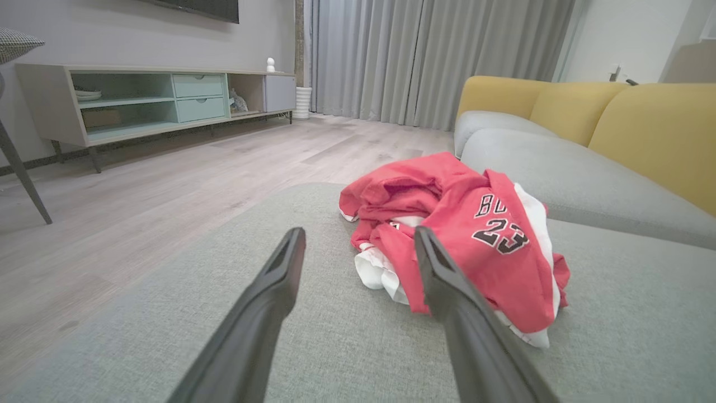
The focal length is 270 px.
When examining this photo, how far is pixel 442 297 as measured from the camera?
80 millimetres

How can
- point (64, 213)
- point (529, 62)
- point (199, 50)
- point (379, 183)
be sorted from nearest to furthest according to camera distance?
point (379, 183) → point (64, 213) → point (199, 50) → point (529, 62)

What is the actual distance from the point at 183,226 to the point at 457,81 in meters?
3.329

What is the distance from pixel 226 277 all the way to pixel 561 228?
44.6cm

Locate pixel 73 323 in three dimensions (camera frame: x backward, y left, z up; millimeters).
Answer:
(-607, 667, -257)

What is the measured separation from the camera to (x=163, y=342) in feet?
0.659

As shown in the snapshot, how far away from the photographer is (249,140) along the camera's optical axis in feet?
7.046

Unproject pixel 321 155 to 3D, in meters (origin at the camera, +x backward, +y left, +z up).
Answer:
(-1.952, 0.260, 0.413)

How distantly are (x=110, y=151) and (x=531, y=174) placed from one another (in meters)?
2.260

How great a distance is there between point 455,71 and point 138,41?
304.6 centimetres

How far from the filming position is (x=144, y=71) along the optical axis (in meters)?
1.436

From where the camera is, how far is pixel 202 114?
185.2cm

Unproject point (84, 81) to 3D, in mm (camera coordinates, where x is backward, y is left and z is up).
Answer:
(-1431, 1509, 732)

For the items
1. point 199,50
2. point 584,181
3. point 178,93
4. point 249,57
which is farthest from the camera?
point 249,57

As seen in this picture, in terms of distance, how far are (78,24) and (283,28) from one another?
6.655ft

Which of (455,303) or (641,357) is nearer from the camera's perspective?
(455,303)

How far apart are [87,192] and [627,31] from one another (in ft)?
10.594

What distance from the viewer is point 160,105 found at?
1688mm

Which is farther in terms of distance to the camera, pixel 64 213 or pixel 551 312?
pixel 64 213

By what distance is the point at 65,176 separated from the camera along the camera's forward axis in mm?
1310

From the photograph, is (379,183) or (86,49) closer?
(379,183)

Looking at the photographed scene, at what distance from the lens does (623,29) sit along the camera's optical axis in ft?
5.708

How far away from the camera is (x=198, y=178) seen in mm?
1411
